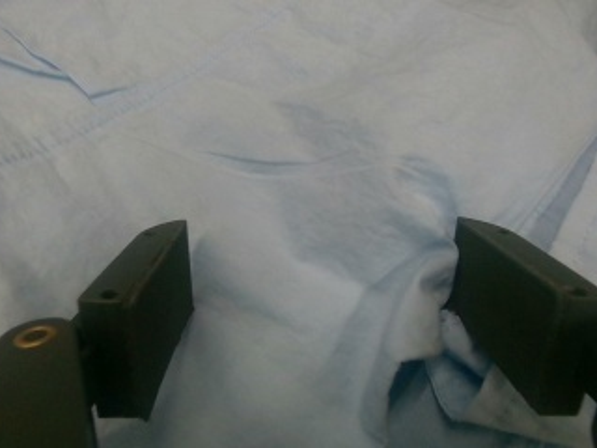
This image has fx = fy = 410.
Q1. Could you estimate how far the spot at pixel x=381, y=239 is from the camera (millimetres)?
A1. 109 millimetres

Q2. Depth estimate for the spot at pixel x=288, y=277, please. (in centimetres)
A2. 10.2 centimetres

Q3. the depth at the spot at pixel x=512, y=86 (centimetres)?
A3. 16.6 centimetres

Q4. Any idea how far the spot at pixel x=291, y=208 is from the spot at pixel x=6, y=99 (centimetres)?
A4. 12.7 centimetres

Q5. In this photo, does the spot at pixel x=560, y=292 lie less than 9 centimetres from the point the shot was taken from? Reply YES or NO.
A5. YES

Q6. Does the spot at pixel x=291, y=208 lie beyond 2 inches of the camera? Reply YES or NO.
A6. YES

